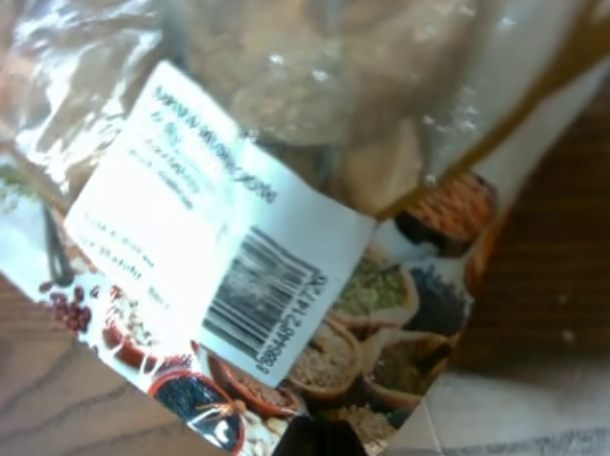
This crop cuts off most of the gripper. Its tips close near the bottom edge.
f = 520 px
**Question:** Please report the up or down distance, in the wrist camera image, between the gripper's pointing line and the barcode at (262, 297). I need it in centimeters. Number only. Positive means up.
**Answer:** +3.1

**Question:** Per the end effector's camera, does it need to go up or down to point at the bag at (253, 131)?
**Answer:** up

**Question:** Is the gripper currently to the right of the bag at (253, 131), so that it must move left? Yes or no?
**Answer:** Yes.

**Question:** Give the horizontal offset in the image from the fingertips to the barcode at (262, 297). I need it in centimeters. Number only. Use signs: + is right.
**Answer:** -1.0

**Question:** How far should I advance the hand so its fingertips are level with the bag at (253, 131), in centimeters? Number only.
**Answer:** 0.6

